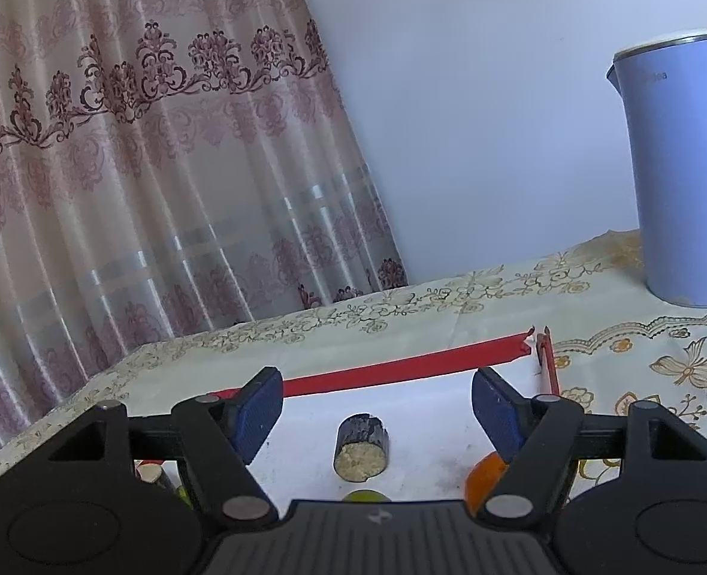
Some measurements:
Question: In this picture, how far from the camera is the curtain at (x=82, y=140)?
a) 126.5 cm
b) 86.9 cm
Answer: b)

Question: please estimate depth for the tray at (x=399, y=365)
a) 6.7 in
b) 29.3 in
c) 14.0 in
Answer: c)

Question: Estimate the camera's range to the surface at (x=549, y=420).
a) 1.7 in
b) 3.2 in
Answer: b)

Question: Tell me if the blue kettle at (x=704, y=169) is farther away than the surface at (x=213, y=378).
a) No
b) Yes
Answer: a)

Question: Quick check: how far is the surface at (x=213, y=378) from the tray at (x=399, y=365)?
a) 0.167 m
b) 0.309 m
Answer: b)

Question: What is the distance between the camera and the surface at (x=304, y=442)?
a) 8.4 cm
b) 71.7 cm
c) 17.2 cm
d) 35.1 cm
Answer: d)

